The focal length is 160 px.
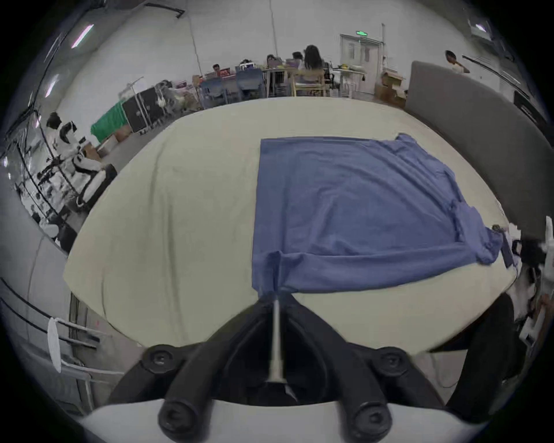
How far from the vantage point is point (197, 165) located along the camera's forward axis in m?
0.467

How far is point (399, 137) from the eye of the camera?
1.561ft

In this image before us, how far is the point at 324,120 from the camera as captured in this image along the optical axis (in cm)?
62.9

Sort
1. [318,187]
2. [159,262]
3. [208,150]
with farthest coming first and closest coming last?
[208,150], [318,187], [159,262]

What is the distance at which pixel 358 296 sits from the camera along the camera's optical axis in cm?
21.7

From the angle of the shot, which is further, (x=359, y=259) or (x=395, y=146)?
(x=395, y=146)

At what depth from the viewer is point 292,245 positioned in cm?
27.4

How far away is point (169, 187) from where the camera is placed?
1.375 ft

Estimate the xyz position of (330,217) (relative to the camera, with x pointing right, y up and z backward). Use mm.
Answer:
(100, 9, -300)

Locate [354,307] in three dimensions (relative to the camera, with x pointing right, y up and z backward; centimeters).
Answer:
(11.5, -12.7, -20.8)

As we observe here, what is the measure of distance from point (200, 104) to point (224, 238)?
466.0cm

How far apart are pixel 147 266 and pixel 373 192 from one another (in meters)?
0.518

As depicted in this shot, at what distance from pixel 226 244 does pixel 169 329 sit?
18.3 centimetres

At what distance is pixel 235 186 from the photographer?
0.379 metres

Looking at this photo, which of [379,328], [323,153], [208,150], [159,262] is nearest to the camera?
[379,328]

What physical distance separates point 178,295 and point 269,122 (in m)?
0.712

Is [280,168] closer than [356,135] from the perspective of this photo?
Yes

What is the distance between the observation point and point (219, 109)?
100.1 cm

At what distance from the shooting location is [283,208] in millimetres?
323

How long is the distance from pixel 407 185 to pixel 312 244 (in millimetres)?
322

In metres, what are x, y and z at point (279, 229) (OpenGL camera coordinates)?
(0.003, -0.012, -0.296)

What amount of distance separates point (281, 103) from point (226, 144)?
0.647 metres

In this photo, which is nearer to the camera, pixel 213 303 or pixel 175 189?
pixel 213 303
